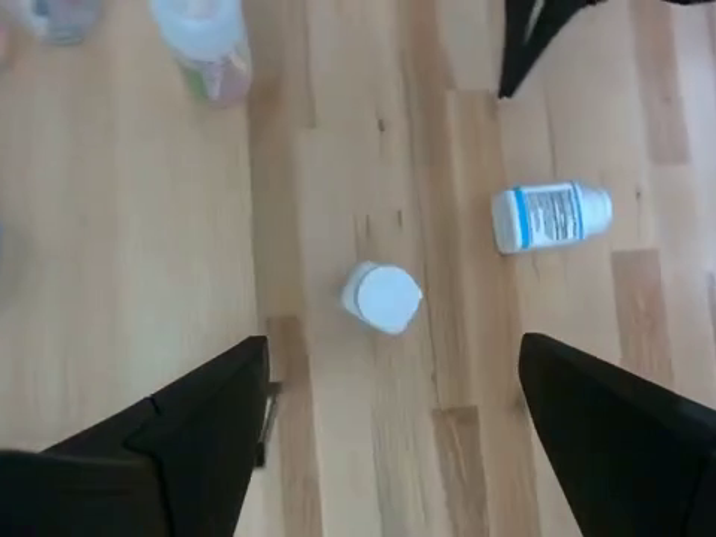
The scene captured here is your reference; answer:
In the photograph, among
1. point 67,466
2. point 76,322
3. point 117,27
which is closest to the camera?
point 67,466

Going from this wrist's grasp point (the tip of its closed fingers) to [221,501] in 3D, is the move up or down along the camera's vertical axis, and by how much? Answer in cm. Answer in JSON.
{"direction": "down", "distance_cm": 1.8}

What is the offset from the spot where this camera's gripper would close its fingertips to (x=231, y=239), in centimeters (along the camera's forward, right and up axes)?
(26.4, -10.6, 4.3)

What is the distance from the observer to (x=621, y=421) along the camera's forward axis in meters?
0.07

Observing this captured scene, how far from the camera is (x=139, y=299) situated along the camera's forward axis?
359 mm

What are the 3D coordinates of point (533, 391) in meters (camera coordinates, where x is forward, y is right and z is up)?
(0.101, 0.037, -0.026)

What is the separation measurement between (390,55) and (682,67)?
0.895 ft

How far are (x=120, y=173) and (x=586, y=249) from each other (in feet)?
1.26

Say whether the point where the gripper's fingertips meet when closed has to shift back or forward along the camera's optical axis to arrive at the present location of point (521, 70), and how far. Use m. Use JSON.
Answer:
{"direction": "forward", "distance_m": 0.210}

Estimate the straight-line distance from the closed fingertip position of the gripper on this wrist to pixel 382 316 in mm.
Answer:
191

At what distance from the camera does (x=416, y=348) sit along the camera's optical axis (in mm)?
386

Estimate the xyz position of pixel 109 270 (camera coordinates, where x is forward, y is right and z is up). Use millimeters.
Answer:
(358, -186, -2)

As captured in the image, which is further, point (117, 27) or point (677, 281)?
point (677, 281)

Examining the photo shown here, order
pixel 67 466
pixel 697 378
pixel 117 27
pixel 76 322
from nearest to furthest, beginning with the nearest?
pixel 67 466 < pixel 76 322 < pixel 117 27 < pixel 697 378

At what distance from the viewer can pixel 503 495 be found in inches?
15.11

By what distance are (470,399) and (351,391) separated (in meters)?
0.10

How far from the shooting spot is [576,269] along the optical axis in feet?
1.35

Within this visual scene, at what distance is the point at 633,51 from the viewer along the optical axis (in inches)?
17.29

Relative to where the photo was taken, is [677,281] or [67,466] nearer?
[67,466]

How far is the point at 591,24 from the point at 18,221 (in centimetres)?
50.4

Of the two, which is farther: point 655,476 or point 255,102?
point 255,102

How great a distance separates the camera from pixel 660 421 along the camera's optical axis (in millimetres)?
66

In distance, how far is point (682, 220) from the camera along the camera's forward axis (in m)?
0.43

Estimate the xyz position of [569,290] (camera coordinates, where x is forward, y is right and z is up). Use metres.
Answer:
(0.409, 0.178, -0.018)

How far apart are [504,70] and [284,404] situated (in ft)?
0.94

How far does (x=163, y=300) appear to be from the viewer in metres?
0.36

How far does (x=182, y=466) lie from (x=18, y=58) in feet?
1.39
